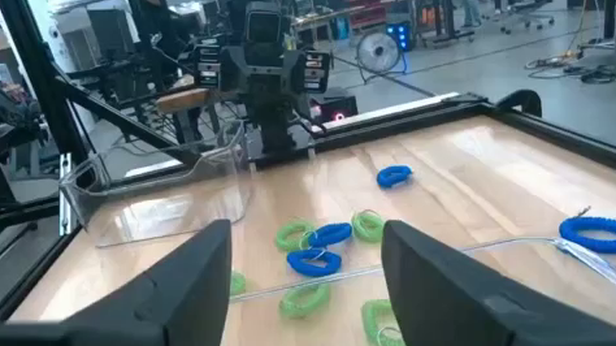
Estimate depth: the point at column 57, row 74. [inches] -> The point at column 57, row 74 sits about 25.2 inches away.
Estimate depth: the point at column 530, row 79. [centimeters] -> 333.7 centimeters.
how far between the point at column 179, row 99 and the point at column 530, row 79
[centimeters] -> ~280.0 centimeters
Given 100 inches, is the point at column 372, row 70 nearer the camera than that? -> No
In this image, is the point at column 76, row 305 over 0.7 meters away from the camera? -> No
